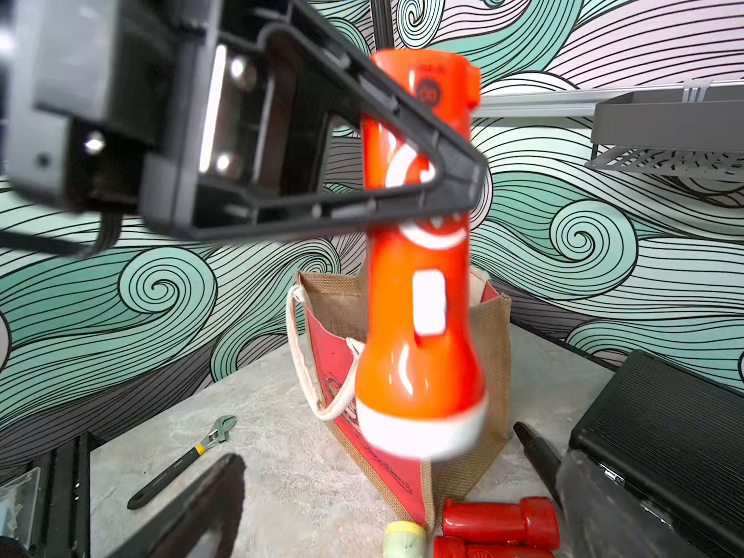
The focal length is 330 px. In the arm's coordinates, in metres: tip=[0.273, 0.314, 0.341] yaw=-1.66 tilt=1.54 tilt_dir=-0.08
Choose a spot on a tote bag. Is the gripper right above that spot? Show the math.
Tote bag: at (493, 331)
Spot straight below the gripper: below the image
Error right in the image ≈ 0.099 m
Error up in the image ≈ 0.244 m
Image right, in the arm's axes = (cos(yaw), sin(yaw)) = (cos(-1.66), sin(-1.66)) = (-0.089, -0.996)
Image up, in the arm's axes = (-sin(yaw), cos(yaw)) = (0.996, -0.089)
Move = error right × image right + error up × image up = 0.099 × (-0.089, -0.996) + 0.244 × (0.996, -0.089) = (0.234, -0.120) m
Goal = tip + move = (0.273, 0.314) + (0.234, -0.120) = (0.507, 0.194) m
Length of the move = √(0.234² + (-0.120)²) = 0.263 m
Lined up (within 0.02 m)? 0.263 ≥ 0.02, so no
